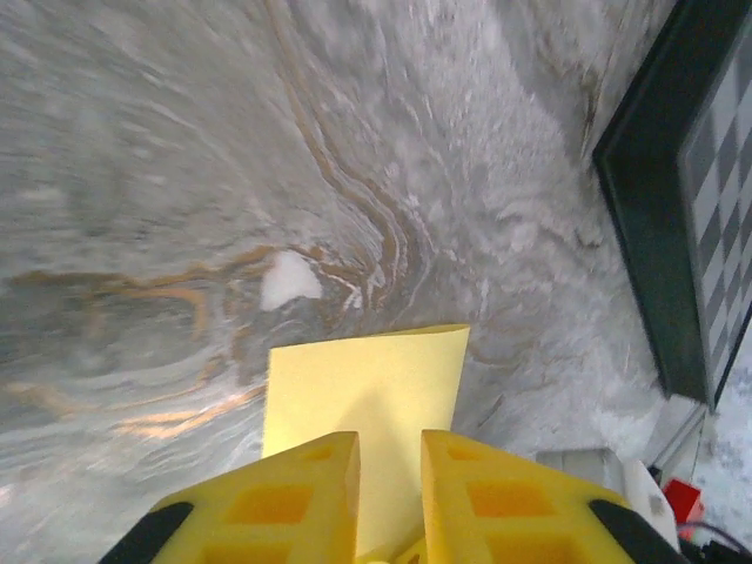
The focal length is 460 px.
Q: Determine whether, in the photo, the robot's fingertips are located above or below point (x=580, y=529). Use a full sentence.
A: In the photo, the robot's fingertips are above point (x=580, y=529).
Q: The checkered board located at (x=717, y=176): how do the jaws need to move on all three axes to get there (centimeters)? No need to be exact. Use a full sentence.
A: Your fingertips get to the checkered board located at (x=717, y=176) if you move the hand 21 cm to the right, 1 cm up and 23 cm forward.
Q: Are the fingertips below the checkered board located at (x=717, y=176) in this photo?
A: Yes.
